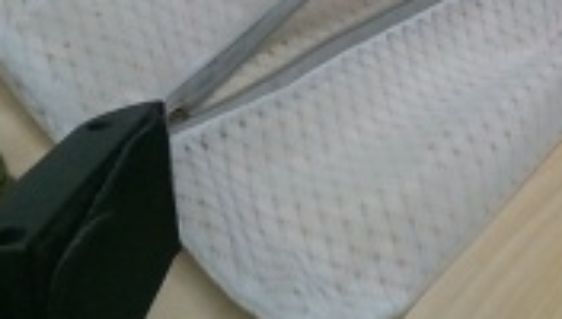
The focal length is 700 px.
Can you tell how far the surface at x=205, y=30 is from the camera (centimetres)? 25.0 centimetres.
is the camera less than 10 centimetres away from the surface at x=509, y=215
(yes/no) No.
Please give distance of the surface at x=356, y=224 from the surface at x=509, y=215. (in centimetres) 4.7 centimetres.
